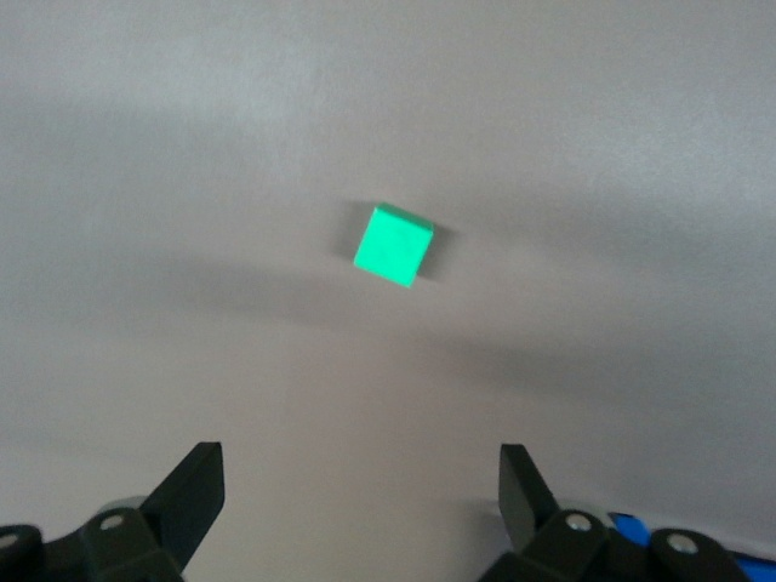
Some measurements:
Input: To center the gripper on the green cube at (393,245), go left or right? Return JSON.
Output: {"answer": "right"}
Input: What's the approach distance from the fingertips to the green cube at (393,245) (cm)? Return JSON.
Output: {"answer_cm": 11.6}
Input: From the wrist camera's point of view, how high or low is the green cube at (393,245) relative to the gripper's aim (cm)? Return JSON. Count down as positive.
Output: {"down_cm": -8.2}
